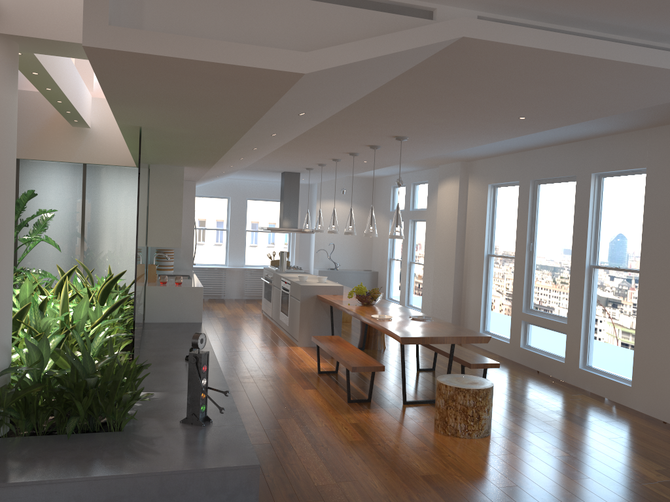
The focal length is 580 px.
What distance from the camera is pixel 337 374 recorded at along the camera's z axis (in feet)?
21.0

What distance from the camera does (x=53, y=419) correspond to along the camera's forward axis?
3.61 m

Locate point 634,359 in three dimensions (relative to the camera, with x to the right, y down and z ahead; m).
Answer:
(2.90, 1.06, 5.62)

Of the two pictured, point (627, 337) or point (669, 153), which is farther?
point (627, 337)

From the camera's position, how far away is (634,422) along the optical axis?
17.1 ft

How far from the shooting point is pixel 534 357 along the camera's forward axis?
7096 mm

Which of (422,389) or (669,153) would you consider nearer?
(669,153)

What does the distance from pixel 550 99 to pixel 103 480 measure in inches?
135

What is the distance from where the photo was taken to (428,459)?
4.14 metres

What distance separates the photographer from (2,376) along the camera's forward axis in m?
3.29

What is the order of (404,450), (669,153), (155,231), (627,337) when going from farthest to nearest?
(155,231) > (627,337) > (669,153) > (404,450)

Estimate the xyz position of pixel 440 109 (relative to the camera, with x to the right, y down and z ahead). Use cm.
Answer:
(77, -104, 428)

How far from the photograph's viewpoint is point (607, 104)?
12.7 ft

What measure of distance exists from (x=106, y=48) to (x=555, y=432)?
4402 millimetres

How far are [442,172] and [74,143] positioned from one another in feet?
17.7

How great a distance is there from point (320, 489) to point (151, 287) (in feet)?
13.5

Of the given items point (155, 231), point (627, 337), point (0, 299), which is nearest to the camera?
point (0, 299)

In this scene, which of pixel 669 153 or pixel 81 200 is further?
pixel 81 200

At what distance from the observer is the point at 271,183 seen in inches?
490

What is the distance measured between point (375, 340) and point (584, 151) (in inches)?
137

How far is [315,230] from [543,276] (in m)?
3.18

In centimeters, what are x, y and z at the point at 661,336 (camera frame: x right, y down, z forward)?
(300, 78, 532)

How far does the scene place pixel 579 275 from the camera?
21.0 ft
